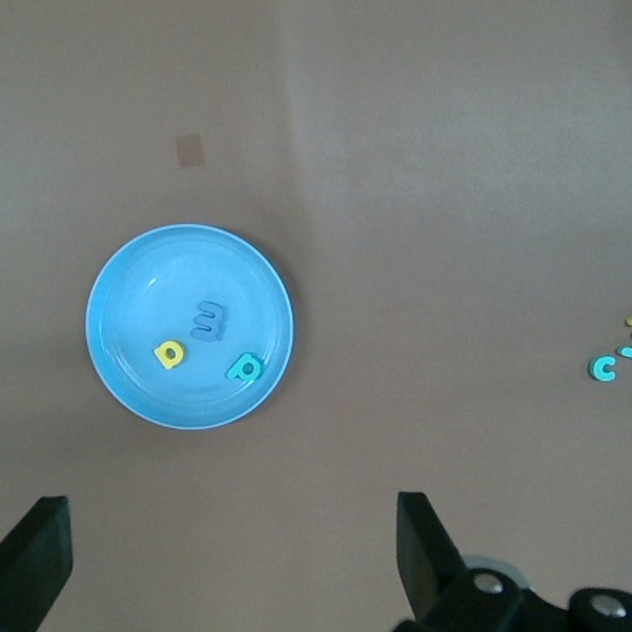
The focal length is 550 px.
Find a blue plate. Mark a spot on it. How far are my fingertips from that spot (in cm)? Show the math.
Where the fingertips would meet: pixel (236, 504), depth ≈ 16.4 cm
Blue plate: pixel (191, 286), depth ≈ 53.9 cm
Forward = object depth − fingertip depth = 53.9 − 16.4 = 37.5 cm
Right of the fingertips ≈ -6.7 cm
Down from the fingertips ≈ -7.2 cm
Distance = √(forward² + right² + down²) = √(37.5² + (-6.7)² + (-7.2)²) = 38.8 cm
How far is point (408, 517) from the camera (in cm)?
13.5
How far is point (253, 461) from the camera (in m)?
0.563
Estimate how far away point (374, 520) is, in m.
0.567
